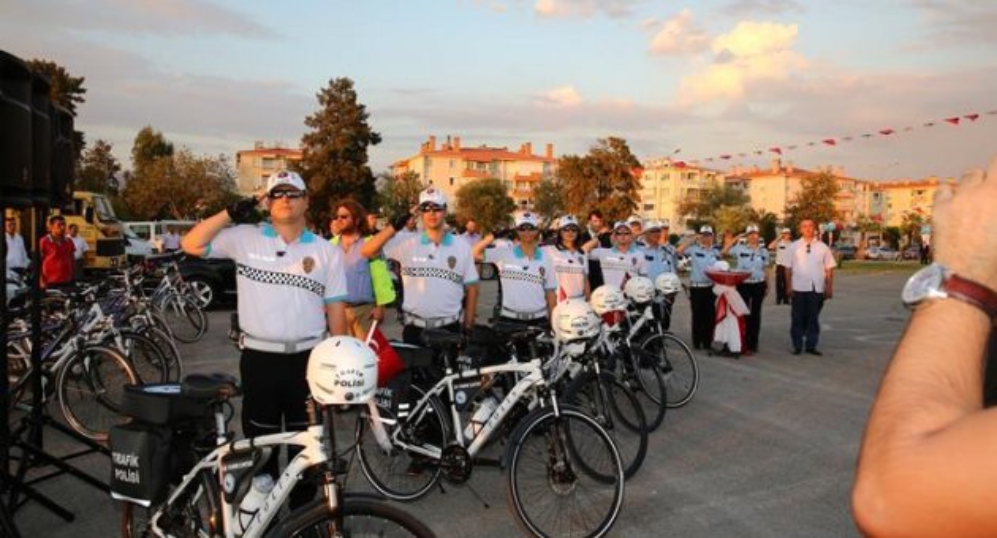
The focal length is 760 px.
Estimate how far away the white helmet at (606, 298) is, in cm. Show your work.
Edges: (589, 301), (626, 301)
Real size ≈ 32.1 cm
Apparent size = 626 - 589 = 37 px
Distance = focal length * real size / apparent size = 760 * 32.1 / 37 = 659.4 cm
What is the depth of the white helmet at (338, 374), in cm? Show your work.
Edges: (306, 370), (378, 370)
Real size ≈ 28.6 cm
Apparent size = 378 - 306 = 72 px
Distance = focal length * real size / apparent size = 760 * 28.6 / 72 = 301.9 cm
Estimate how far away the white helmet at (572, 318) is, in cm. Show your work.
Edges: (551, 320), (600, 320)
Real size ≈ 34.2 cm
Apparent size = 600 - 551 = 49 px
Distance = focal length * real size / apparent size = 760 * 34.2 / 49 = 530.4 cm
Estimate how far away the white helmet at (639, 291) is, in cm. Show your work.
Edges: (623, 289), (655, 289)
Real size ≈ 32.7 cm
Apparent size = 655 - 623 = 32 px
Distance = focal length * real size / apparent size = 760 * 32.7 / 32 = 776.6 cm
